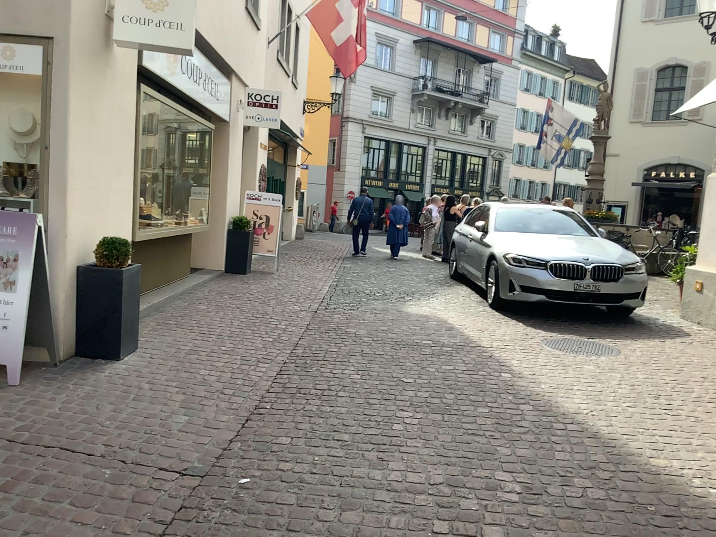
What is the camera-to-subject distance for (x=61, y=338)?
4289mm

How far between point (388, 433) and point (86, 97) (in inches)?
125

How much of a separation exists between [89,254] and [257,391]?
1701 millimetres

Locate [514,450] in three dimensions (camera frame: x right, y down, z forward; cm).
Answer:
(88, 99, 324)

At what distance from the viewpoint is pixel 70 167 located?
4176 millimetres

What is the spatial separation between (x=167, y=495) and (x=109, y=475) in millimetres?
330

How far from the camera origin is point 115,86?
4.62 meters

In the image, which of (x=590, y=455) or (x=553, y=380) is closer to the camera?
(x=590, y=455)

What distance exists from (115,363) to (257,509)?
7.36 ft

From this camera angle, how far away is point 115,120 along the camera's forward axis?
468 centimetres

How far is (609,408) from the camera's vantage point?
3938mm

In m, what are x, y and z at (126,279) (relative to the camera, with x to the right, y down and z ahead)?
(-1.67, 0.08, 4.39)

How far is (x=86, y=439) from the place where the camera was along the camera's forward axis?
3111 millimetres

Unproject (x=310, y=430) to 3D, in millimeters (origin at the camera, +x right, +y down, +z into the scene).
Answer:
(-242, 938, 3445)

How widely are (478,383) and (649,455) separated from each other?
1.40m

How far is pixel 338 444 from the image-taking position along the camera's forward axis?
3.26 m

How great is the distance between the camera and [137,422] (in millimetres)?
3395

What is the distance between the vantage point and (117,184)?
4.84 meters

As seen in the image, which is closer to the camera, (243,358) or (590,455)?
(590,455)

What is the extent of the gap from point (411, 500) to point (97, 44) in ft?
12.4
